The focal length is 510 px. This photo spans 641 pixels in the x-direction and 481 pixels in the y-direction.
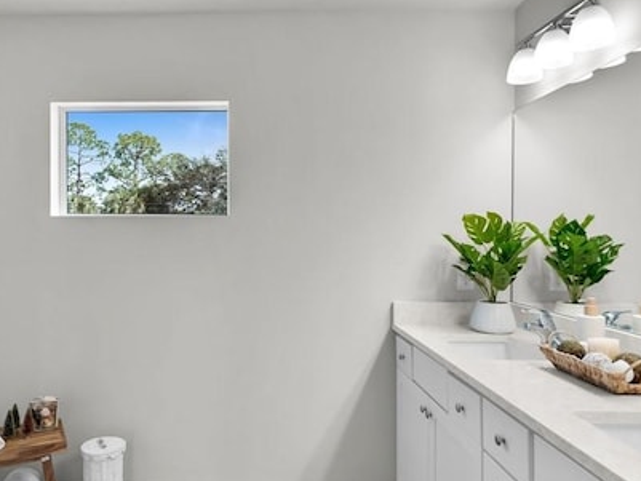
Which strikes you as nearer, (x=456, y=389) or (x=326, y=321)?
(x=456, y=389)

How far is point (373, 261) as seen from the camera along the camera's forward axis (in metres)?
2.57

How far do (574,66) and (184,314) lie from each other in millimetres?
2009

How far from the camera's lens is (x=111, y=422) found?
2.42 metres

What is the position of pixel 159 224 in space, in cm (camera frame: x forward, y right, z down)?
(245, -81, -8)

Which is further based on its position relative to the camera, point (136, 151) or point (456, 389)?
point (136, 151)

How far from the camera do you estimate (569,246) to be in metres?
2.17

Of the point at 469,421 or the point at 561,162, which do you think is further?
the point at 561,162

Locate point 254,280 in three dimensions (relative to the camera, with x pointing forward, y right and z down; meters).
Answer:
(2.51, -0.33, 0.20)

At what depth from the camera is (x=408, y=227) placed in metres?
2.59

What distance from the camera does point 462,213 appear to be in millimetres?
2618

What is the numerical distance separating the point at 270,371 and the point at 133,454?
2.64ft

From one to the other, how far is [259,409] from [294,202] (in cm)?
105

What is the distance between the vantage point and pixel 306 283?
2.53 m

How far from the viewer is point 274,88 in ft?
8.24

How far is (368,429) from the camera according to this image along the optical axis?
8.44 ft

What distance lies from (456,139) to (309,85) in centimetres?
77

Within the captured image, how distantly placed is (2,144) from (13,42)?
52cm

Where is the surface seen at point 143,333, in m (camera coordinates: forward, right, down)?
(2.45, -0.89, 0.47)

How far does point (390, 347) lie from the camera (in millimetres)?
2588

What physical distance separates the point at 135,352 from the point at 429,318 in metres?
1.46
